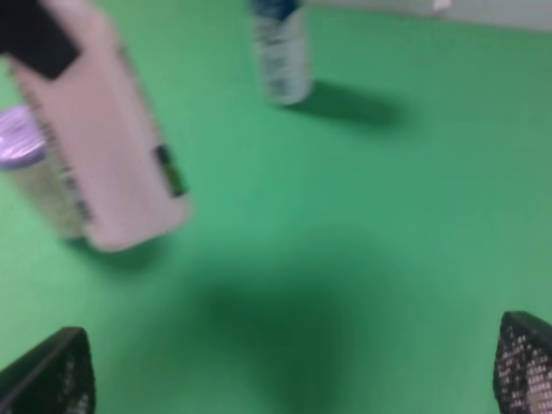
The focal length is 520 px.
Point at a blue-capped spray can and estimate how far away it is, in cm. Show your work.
Location: (280, 47)
Opposite edges: (258, 54), (308, 47)
Apparent size = √((308 - 258)² + (54 - 47)²) = 50 px
Real size ≈ 4.6 cm
Depth = focal length · real size / apparent size = 520 · 4.6 / 50 = 47.8 cm
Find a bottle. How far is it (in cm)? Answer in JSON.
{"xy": [104, 147], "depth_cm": 24.2}
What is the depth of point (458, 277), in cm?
39.7
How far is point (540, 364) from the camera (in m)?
0.10
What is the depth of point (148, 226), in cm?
25.1
